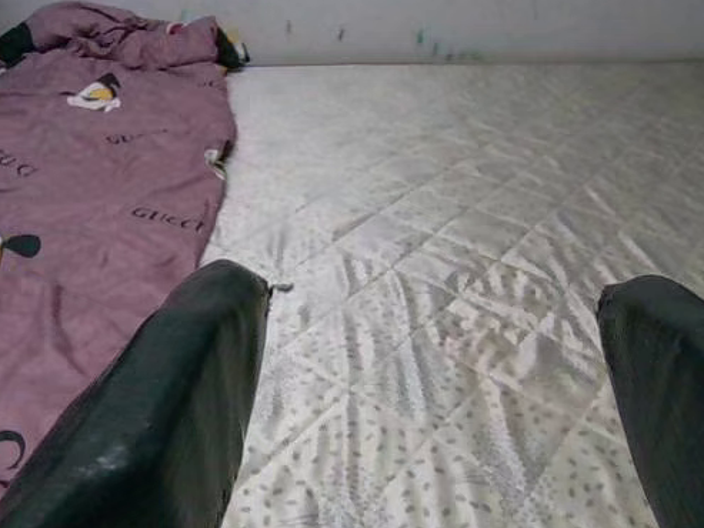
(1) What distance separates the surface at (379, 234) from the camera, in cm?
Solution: about 77.3 cm
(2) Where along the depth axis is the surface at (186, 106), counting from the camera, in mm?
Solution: about 1033 mm
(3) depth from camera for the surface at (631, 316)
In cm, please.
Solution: about 8.8 cm
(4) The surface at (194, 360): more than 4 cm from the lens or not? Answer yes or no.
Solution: yes
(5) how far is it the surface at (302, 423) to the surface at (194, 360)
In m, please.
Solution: about 0.478 m
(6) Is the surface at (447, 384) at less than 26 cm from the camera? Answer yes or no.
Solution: no
